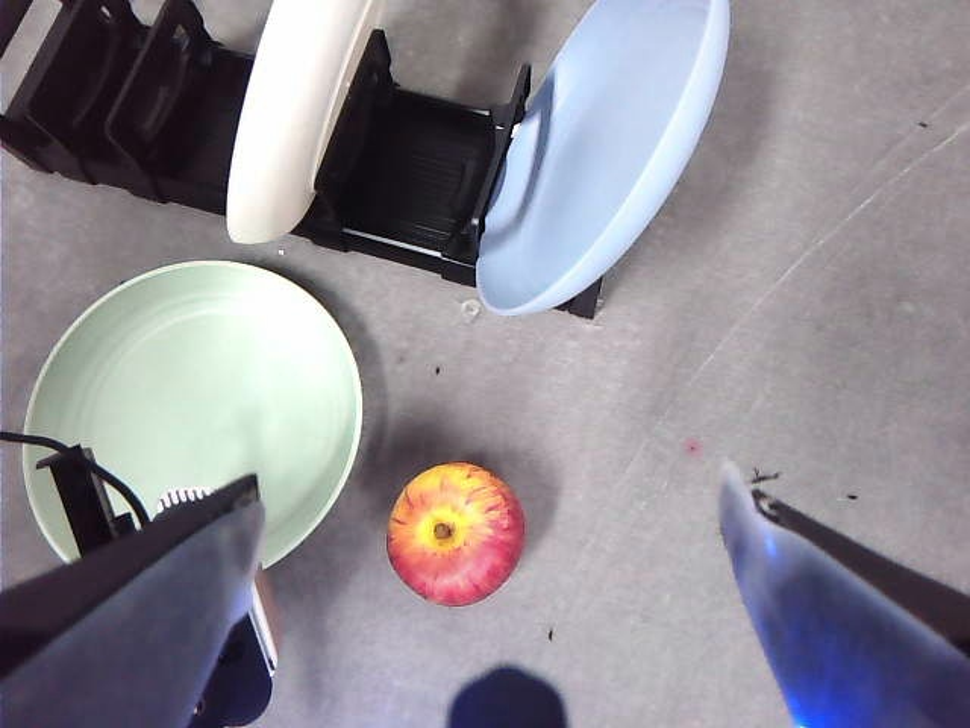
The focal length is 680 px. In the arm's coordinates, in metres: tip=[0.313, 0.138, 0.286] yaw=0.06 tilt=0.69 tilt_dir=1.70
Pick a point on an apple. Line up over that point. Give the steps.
Apple: pixel (456, 531)
Where the gripper would land: (514, 547)
Gap right in the image ≈ -0.028 m
Gap up in the image ≈ 0.007 m
Image right, in the arm's axes = (cos(yaw), sin(yaw)) = (cos(0.06), sin(0.06)) = (0.998, 0.060)
Image up, in the arm's axes = (-sin(yaw), cos(yaw)) = (-0.060, 0.998)
Move = gap right × image right + gap up × image up = -0.028 × (0.998, 0.060) + 0.007 × (-0.060, 0.998) = (-0.028, 0.005) m
Goal = tip + move = (0.313, 0.138) + (-0.028, 0.005) = (0.285, 0.143) m
Length of the move = √((-0.028)² + 0.005²) = 0.028 m
Lined up before the move (within 0.02 m)? 0.028 ≥ 0.02, so no
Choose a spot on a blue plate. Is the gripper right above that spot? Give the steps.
Blue plate: pixel (607, 144)
Where the gripper would land: (514, 547)
Gap right in the image ≈ 0.050 m
Gap up in the image ≈ 0.208 m
Image right, in the arm's axes = (cos(yaw), sin(yaw)) = (cos(0.06), sin(0.06)) = (0.998, 0.060)
Image up, in the arm's axes = (-sin(yaw), cos(yaw)) = (-0.060, 0.998)
Move = gap right × image right + gap up × image up = 0.050 × (0.998, 0.060) + 0.208 × (-0.060, 0.998) = (0.037, 0.211) m
Goal = tip + move = (0.313, 0.138) + (0.037, 0.211) = (0.350, 0.349) m
Length of the move = √(0.037² + 0.211²) = 0.214 m
Lined up (within 0.02 m)? 0.214 ≥ 0.02, so no
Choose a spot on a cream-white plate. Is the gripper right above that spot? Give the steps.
Cream-white plate: pixel (296, 114)
Where the gripper would land: (514, 547)
Gap right in the image ≈ -0.090 m
Gap up in the image ≈ 0.170 m
Image right, in the arm's axes = (cos(yaw), sin(yaw)) = (cos(0.06), sin(0.06)) = (0.998, 0.060)
Image up, in the arm's axes = (-sin(yaw), cos(yaw)) = (-0.060, 0.998)
Move = gap right × image right + gap up × image up = -0.090 × (0.998, 0.060) + 0.170 × (-0.060, 0.998) = (-0.100, 0.164) m
Goal = tip + move = (0.313, 0.138) + (-0.100, 0.164) = (0.213, 0.302) m
Length of the move = √((-0.100)² + 0.164²) = 0.192 m
Lined up (within 0.02 m)? 0.192 ≥ 0.02, so no
